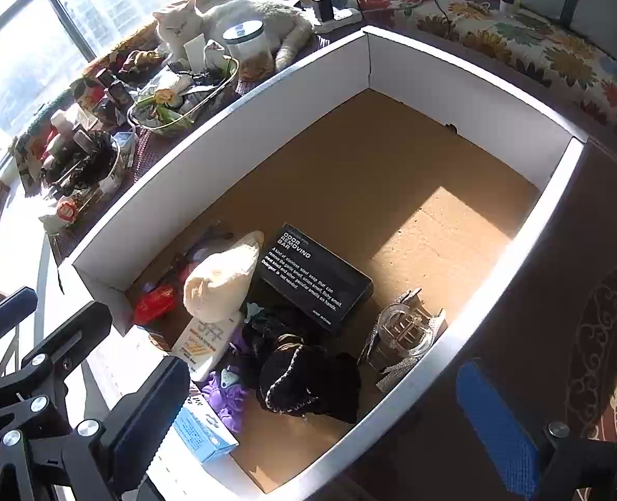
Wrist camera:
* **greater camera distance (the spot at (272, 300), the black pouch seen at (310, 378)):** spot at (272, 300)
* **the silver clip seen at (404, 332) depth from viewpoint (cm):** 23.4
* **camera-to-blue carton seen at (204, 433) distance (cm):** 21.0
* **Euclidean distance the black pouch seen at (310, 378) to the silver clip seen at (404, 332) (cm):** 8.1
* **distance the blue carton seen at (204, 433) to the spot at (563, 309) (cm):** 35.9
